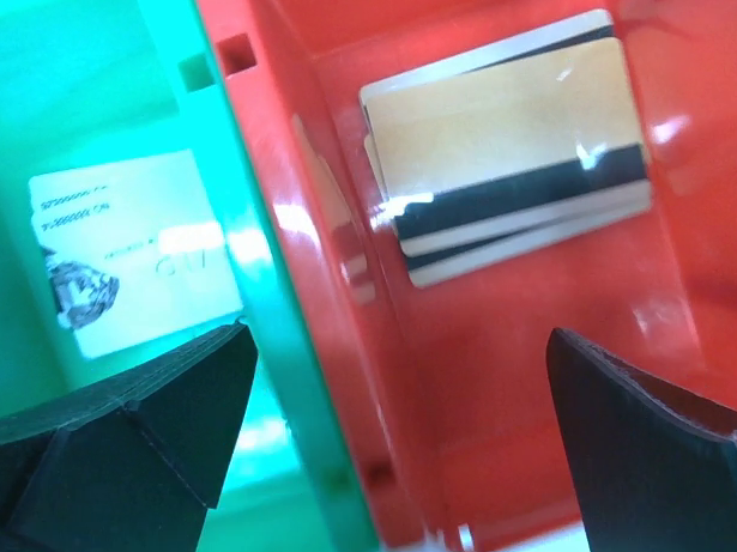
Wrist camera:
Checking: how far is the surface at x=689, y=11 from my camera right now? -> Approximately 135 mm.
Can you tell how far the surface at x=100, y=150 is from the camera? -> Approximately 187 mm.
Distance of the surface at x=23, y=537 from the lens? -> Approximately 69 mm.
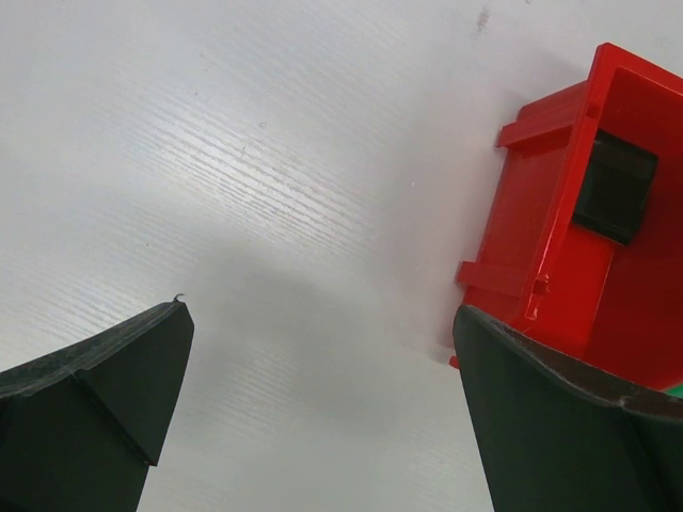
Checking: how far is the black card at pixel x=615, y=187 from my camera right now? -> Approximately 287 mm.
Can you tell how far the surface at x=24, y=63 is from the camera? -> Approximately 233 mm.
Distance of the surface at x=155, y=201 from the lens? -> Approximately 251 mm.
